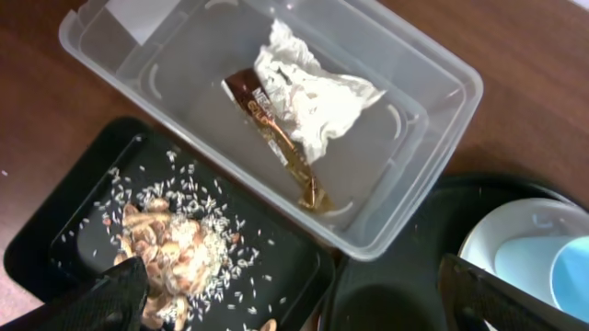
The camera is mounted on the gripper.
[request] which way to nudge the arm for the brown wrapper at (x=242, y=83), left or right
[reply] Left, as far as I can tell.
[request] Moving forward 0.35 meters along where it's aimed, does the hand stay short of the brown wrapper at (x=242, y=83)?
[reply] no
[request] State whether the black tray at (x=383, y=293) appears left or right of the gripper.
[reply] Should be right.
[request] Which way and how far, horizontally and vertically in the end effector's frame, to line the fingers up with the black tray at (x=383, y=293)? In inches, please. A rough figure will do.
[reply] Move the gripper 4 inches right and 8 inches down.
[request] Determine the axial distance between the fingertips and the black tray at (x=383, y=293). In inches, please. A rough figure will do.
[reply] 6 inches or so.
